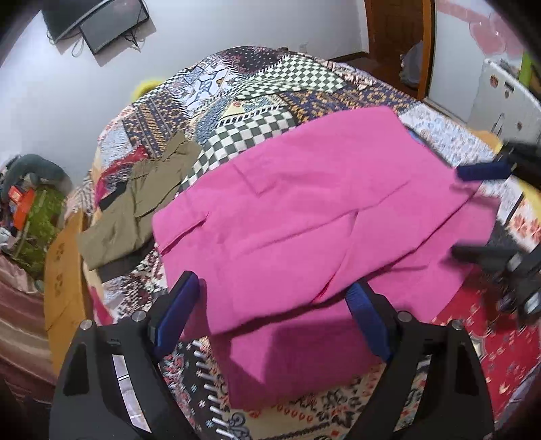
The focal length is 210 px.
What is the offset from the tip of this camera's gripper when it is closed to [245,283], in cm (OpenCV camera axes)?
(-1.4, 0.1, -2.0)

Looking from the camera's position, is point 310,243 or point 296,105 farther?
point 296,105

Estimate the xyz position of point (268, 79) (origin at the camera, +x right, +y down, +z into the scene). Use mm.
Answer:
(-8, -351, 442)

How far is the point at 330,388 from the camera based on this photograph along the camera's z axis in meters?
0.084

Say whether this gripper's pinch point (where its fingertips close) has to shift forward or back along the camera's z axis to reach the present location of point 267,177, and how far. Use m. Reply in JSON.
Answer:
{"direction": "forward", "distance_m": 0.039}

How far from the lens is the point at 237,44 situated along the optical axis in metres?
1.088

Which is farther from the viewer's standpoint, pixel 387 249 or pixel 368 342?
pixel 387 249

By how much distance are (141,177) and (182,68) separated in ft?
3.834

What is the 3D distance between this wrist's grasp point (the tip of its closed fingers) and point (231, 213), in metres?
0.054

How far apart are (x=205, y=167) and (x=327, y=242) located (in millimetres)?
216

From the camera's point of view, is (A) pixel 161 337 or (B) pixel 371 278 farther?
(B) pixel 371 278

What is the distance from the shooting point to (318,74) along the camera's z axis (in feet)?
1.325

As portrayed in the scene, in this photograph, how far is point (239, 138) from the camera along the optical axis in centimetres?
27.4

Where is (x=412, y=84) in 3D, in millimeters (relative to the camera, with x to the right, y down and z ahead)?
(1100, -1044, 1097)

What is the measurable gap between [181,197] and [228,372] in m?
0.152

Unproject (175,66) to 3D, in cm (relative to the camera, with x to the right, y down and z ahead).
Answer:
(-63.6, -99.6, 99.2)

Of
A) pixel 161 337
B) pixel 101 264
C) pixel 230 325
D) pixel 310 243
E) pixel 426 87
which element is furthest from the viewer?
pixel 426 87

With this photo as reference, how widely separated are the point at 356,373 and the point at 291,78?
0.558 metres

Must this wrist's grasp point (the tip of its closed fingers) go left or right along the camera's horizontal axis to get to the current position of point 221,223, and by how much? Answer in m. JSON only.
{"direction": "left", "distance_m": 0.037}

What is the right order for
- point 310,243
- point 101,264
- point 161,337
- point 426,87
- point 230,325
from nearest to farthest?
point 161,337
point 230,325
point 310,243
point 101,264
point 426,87

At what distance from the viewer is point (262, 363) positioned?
0.100 m

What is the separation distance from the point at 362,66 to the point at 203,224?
7.190ft

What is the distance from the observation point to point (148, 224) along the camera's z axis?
1.022 ft

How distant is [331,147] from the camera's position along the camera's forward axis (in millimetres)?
186

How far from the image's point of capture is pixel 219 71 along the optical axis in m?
0.484

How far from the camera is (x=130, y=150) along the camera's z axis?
1.557 feet

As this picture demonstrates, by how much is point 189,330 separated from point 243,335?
0.108 feet
